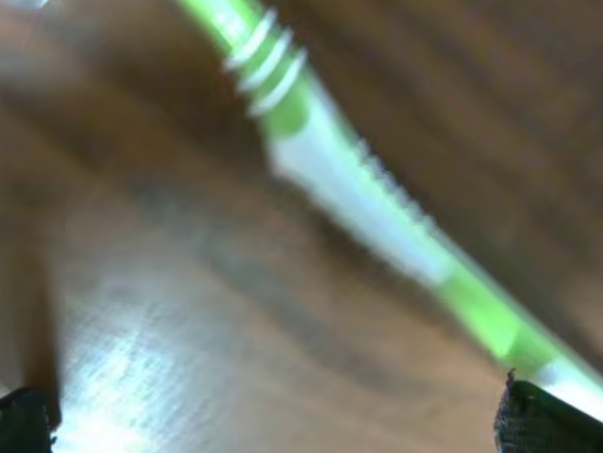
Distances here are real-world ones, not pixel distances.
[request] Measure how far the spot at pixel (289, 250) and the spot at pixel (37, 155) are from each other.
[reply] 2 inches
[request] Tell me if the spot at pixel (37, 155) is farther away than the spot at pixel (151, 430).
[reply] no
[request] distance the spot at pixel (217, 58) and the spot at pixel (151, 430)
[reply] 3 inches
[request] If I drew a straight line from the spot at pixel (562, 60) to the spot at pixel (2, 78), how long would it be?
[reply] 4 inches
